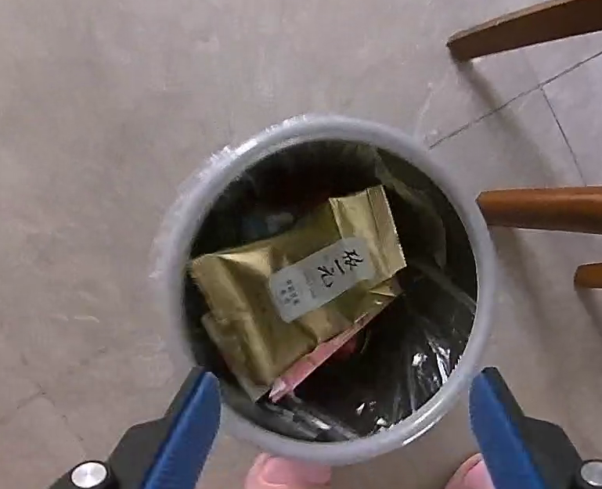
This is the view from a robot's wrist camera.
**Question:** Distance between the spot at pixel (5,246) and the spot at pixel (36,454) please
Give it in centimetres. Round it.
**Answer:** 25

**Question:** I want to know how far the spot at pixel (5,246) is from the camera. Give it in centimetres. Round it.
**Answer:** 48

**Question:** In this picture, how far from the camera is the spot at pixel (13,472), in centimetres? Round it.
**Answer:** 47

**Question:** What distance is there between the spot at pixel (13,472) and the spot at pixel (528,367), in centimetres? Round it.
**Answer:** 71

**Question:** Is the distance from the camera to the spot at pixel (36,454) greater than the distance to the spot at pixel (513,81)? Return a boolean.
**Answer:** false

